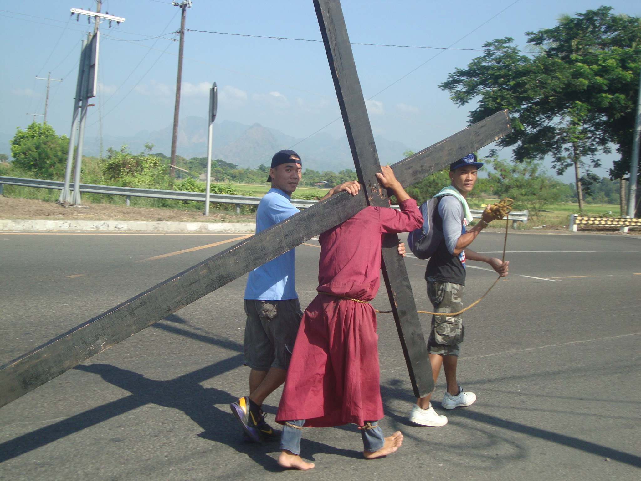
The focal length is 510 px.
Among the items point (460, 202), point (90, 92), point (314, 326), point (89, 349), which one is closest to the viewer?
point (89, 349)

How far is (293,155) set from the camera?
313 centimetres

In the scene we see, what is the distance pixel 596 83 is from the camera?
74.6 ft

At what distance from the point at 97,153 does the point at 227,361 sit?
4949 centimetres

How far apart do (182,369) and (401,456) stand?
6.80 ft

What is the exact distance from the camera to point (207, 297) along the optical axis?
22.0 ft

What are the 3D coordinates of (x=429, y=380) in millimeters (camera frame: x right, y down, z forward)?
(684, 881, 3184)

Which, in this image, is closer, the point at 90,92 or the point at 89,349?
the point at 89,349

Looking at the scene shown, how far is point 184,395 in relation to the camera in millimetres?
3812

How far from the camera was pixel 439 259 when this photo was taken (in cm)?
369

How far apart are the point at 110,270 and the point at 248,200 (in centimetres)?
902

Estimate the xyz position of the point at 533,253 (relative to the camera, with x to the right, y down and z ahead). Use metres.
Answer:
(5.45, 0.34, 12.98)

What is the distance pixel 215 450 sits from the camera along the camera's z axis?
9.96 ft

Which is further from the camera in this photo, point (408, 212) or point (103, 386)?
point (103, 386)

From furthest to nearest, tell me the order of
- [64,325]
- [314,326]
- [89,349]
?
[64,325] > [314,326] > [89,349]

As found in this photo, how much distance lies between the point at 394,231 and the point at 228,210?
14.6 m

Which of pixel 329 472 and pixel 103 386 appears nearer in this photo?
pixel 329 472

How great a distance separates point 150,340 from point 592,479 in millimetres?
3830

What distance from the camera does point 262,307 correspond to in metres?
3.03

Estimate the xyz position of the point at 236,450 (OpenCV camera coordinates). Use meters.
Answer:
(-0.50, 1.26, 3.05)

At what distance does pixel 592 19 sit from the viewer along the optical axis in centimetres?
2428

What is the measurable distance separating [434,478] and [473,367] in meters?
2.05

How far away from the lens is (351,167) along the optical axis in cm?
387
